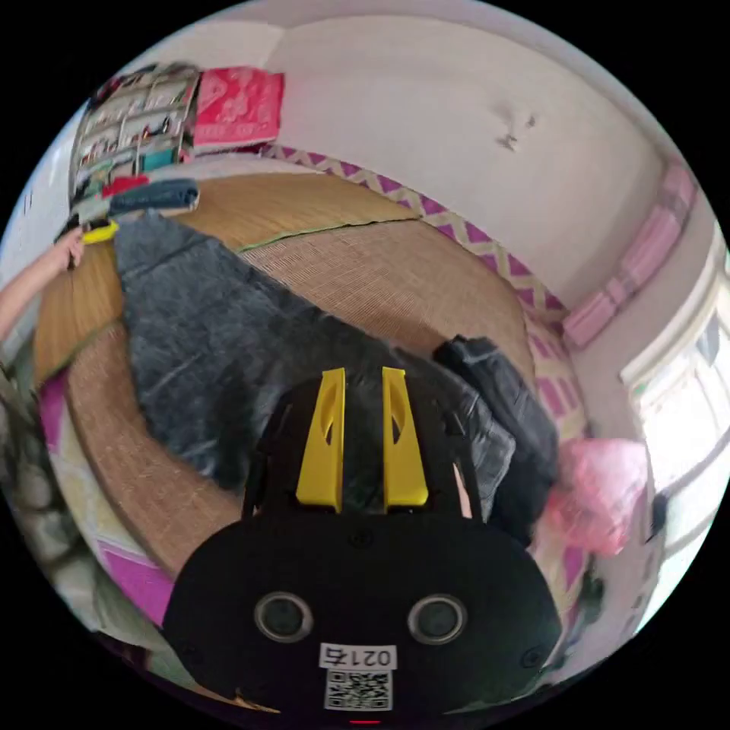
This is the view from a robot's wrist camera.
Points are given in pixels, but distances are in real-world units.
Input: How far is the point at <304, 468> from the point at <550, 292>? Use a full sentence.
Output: Between the point at <304, 468> and the point at <550, 292>, the distance is 2.249 m.
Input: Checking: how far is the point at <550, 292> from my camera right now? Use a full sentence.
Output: The point at <550, 292> appears at a camera distance of 1.418 m.
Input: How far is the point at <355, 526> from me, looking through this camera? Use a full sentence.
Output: In this image, the depth of the point at <355, 526> is roughly 0.047 m.
